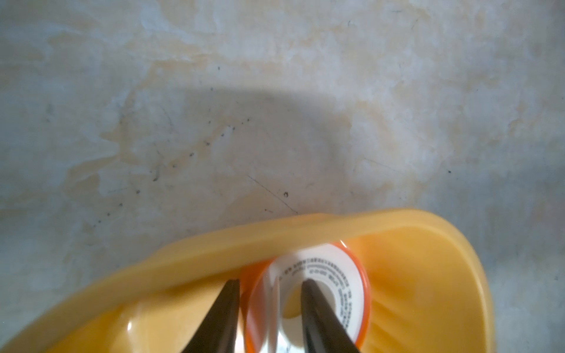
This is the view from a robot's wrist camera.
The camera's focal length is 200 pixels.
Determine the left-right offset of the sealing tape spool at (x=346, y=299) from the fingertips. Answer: 3.5 centimetres to the right, approximately.
